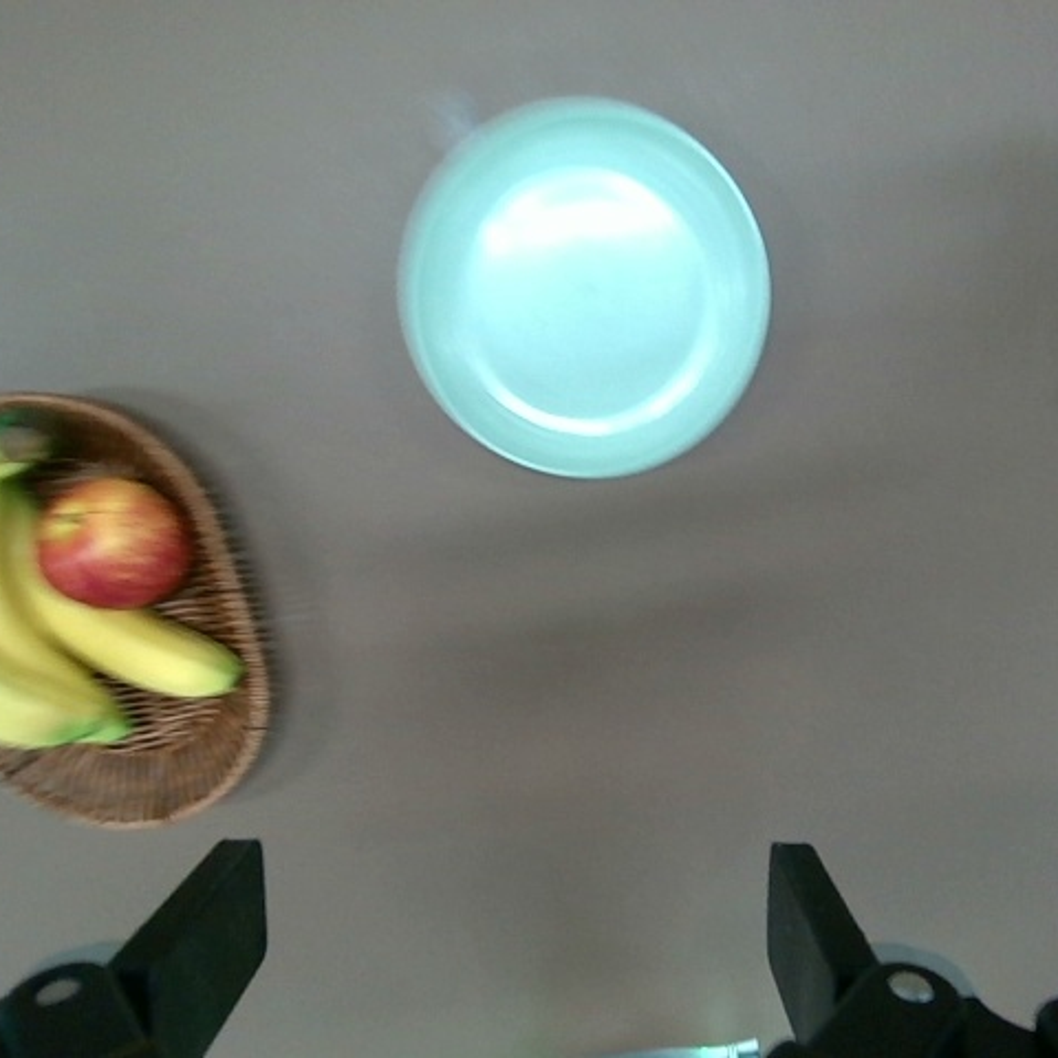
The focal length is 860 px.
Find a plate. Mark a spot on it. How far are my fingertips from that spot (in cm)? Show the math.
Where the fingertips would meet: pixel (519, 861), depth ≈ 16.4 cm
Plate: pixel (439, 331), depth ≈ 47.9 cm
Ahead = object depth − fingertip depth = 47.9 − 16.4 = 31.5 cm
Right of the fingertips ≈ -6.5 cm
Down from the fingertips ≈ -17.8 cm
Distance = √(ahead² + right² + down²) = √(31.5² + (-6.5)² + (-17.8)²) = 36.8 cm
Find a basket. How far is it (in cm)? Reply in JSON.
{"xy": [225, 706], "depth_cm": 53.9}
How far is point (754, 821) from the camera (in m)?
0.57
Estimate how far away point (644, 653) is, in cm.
54.4
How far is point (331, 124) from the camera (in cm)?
47.0
